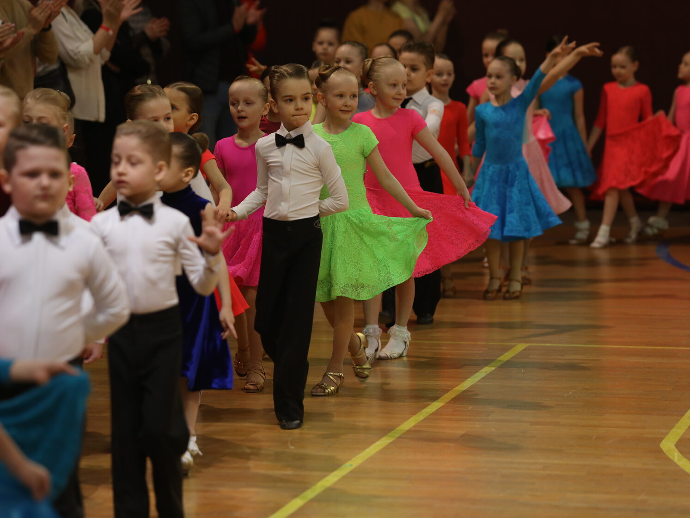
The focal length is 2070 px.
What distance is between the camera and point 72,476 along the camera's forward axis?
17.0 ft

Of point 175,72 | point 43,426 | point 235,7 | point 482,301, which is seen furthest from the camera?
point 175,72

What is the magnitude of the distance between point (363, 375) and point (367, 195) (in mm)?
1345

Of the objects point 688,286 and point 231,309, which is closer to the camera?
point 231,309

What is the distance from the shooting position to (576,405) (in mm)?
8796

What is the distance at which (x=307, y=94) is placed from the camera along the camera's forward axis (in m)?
8.41

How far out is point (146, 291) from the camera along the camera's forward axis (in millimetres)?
5778

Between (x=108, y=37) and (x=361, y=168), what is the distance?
16.0 ft

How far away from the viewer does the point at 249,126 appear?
9665 millimetres

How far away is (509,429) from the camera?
813 centimetres

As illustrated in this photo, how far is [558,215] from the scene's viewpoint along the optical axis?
23872 mm

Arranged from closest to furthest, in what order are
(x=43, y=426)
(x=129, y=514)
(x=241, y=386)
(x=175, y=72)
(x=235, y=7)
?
(x=43, y=426), (x=129, y=514), (x=241, y=386), (x=235, y=7), (x=175, y=72)

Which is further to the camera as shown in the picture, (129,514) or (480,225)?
(480,225)

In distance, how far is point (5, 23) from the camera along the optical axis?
11440mm

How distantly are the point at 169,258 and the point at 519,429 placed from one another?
103 inches

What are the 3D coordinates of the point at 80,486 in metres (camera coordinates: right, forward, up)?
(-0.81, 6.33, -0.70)

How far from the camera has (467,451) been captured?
299 inches

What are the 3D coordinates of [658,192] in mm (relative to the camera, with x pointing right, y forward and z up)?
(3084, 20356, 653)

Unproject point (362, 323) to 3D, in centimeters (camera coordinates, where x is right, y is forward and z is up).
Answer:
(11, 1270, -40)

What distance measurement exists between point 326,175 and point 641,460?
1.91m

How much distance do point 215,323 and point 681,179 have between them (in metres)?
13.5

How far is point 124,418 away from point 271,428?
2.44 meters

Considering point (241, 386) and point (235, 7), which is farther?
point (235, 7)
